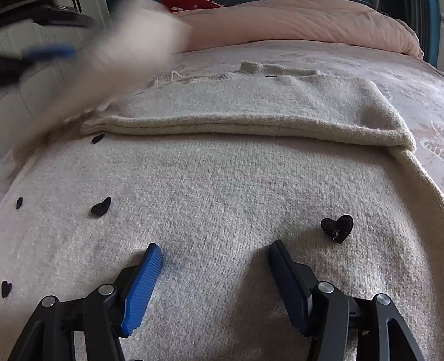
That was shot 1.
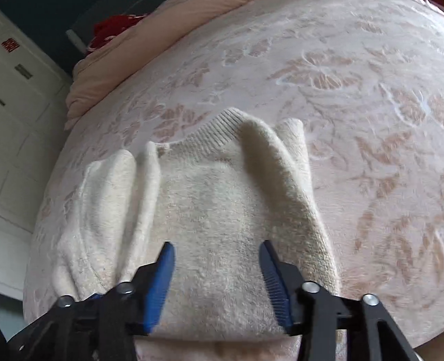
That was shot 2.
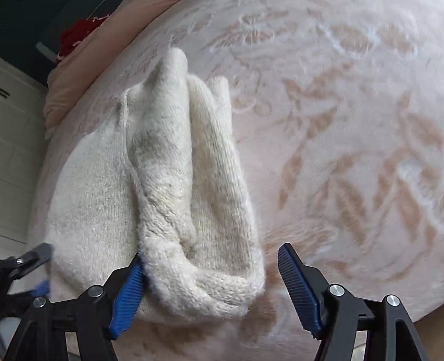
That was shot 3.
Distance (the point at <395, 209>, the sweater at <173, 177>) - 130 millimetres
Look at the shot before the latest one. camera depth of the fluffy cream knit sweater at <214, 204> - 194 millimetres
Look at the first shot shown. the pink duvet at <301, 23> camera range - 648 millimetres
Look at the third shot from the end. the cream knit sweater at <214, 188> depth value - 149 millimetres
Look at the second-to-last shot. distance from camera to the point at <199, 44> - 598 millimetres
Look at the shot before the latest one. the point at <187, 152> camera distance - 263 millimetres
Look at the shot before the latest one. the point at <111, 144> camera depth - 495 millimetres
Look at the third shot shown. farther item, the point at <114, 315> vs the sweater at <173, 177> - the sweater at <173, 177>
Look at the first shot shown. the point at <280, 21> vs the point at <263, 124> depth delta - 478 millimetres
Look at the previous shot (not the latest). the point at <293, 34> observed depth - 372 millimetres
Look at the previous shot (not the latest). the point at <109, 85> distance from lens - 858 millimetres
